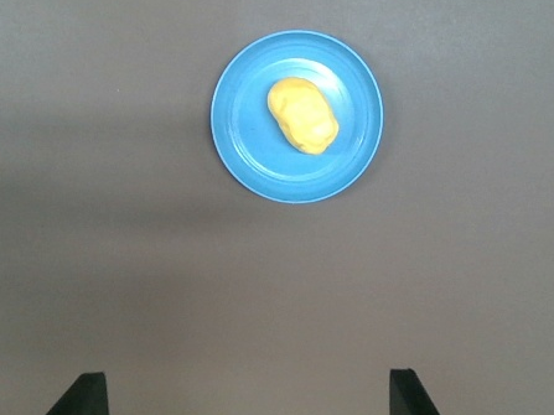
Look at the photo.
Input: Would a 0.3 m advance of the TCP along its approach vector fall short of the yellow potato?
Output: Yes
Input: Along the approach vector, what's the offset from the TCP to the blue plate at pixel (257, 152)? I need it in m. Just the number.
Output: 0.422
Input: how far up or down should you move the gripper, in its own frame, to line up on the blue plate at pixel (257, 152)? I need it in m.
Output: 0.072 up
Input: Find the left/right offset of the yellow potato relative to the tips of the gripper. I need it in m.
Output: 0.036 right
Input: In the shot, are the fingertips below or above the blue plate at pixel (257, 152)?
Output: Below
